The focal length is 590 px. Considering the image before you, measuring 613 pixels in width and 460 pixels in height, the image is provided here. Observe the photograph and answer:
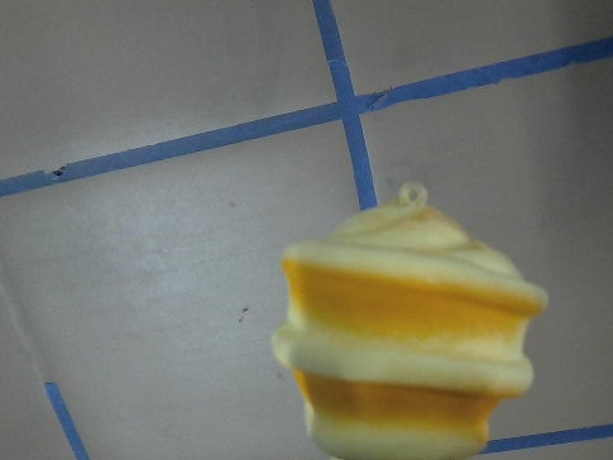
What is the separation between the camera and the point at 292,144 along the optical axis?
34.3 centimetres

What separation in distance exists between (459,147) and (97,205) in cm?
22.1

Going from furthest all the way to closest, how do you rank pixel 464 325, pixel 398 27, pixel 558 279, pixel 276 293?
1. pixel 276 293
2. pixel 558 279
3. pixel 398 27
4. pixel 464 325

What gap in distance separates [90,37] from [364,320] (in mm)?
293

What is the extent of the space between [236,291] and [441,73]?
0.593 feet

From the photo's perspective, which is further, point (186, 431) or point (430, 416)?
point (186, 431)

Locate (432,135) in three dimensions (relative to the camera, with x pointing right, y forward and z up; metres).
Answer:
(0.071, 0.329, 0.053)

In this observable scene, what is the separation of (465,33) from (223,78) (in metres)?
0.14

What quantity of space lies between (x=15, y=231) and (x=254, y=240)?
0.15 m

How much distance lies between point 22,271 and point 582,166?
35.3 cm

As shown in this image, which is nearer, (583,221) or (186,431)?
(583,221)

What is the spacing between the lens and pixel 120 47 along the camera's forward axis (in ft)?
1.12

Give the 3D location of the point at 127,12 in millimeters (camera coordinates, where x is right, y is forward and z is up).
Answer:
(-98, 334, 120)

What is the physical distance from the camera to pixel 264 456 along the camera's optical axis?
1.359ft

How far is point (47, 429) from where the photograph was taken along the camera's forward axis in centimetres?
43.4

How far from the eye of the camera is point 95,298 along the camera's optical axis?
1.293ft

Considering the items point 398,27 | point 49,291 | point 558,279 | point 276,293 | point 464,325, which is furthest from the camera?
point 49,291

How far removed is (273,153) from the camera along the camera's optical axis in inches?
13.62

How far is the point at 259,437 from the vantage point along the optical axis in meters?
0.41

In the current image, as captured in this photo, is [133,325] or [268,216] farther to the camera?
[133,325]

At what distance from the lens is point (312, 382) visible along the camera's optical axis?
0.380 feet

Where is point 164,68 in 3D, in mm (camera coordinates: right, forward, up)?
(-79, 341, 91)

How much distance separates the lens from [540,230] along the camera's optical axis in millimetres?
335
